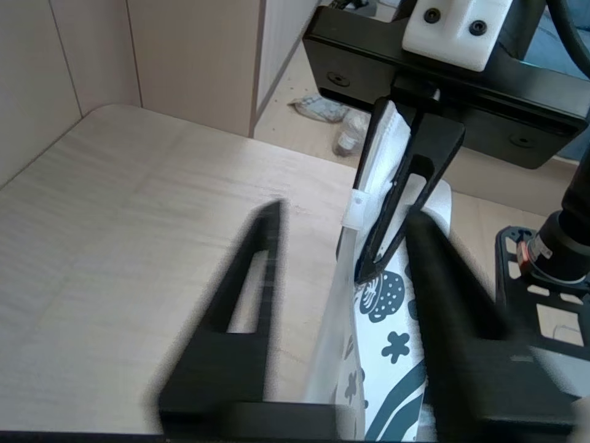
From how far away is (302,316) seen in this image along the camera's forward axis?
0.30m

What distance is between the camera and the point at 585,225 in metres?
0.48

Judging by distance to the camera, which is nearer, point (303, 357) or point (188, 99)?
point (303, 357)

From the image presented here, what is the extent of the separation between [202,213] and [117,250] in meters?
0.07

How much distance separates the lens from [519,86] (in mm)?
161

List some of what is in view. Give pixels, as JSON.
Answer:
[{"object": "bag", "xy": [389, 344]}]

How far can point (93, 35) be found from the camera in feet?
1.24

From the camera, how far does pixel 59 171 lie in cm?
36.1

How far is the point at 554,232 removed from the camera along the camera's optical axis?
0.51 meters

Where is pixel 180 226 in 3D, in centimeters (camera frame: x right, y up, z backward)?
(-9.6, -0.4, -34.2)

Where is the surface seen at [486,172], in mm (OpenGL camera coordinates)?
(701, 178, -1436)

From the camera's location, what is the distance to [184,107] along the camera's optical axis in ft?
1.39

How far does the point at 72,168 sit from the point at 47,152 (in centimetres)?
3.2

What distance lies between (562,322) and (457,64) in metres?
0.48

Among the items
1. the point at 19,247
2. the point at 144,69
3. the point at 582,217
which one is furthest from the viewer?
the point at 582,217

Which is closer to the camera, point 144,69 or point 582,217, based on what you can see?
point 144,69

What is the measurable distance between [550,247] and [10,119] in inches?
24.00

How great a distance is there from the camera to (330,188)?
39.3 centimetres
